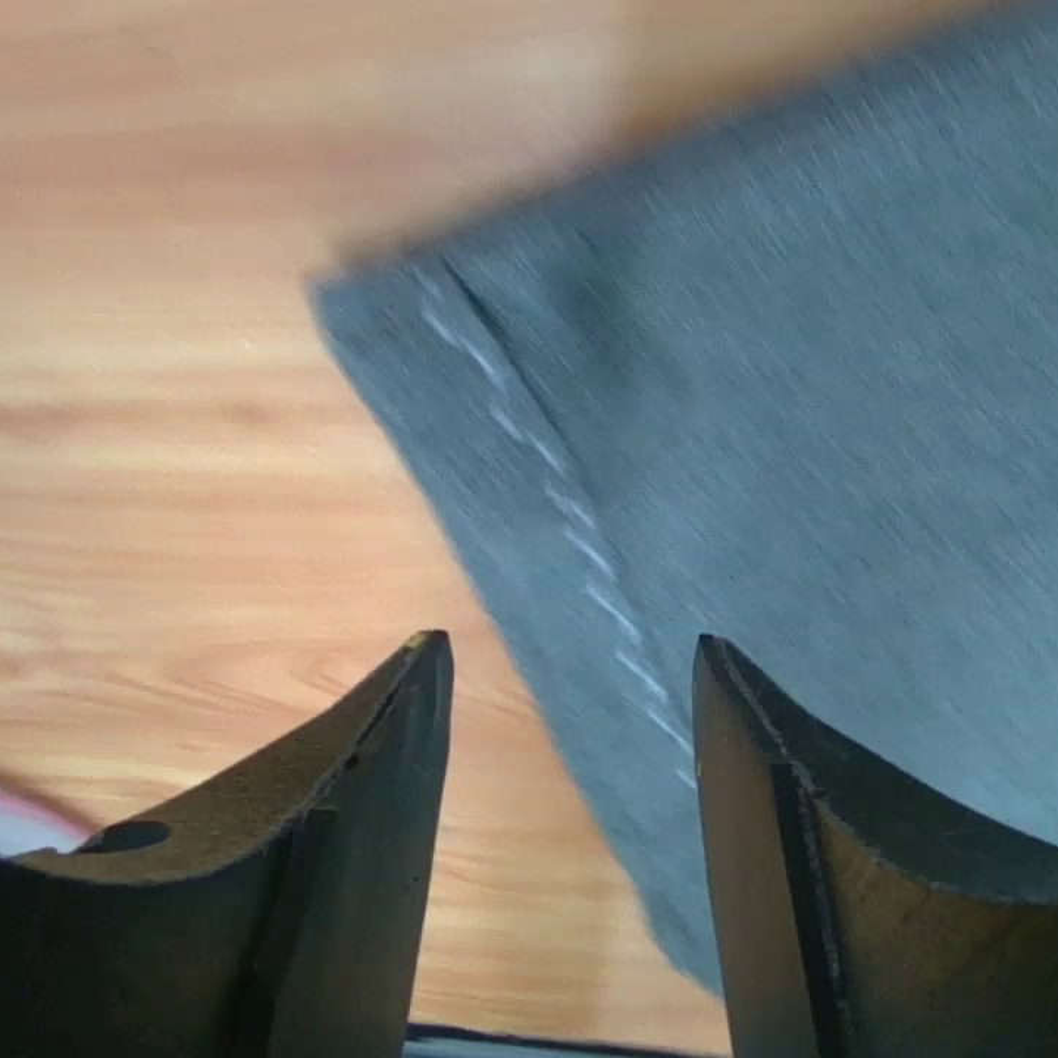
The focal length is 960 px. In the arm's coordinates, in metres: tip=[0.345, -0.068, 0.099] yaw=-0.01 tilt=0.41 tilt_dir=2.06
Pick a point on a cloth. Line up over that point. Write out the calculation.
Cloth: at (964, 391)
Where the gripper would land: (652, 436)
Offset right in the picture ≈ 0.067 m
Offset up in the picture ≈ 0.018 m
Picture right, in the arm's axes = (cos(yaw), sin(yaw)) = (cos(-0.01), sin(-0.01)) = (1.000, -0.010)
Picture up, in the arm's axes = (-sin(yaw), cos(yaw)) = (0.010, 1.000)
Move = offset right × picture right + offset up × picture up = 0.067 × (1.000, -0.010) + 0.018 × (0.010, 1.000) = (0.067, 0.017) m
New position = tip + move = (0.345, -0.068) + (0.067, 0.017) = (0.412, -0.051) m
Length of the move = √(0.067² + 0.017²) = 0.069 m
Lined up to begin with (within 0.02 m)? 0.069 ≥ 0.02, so no
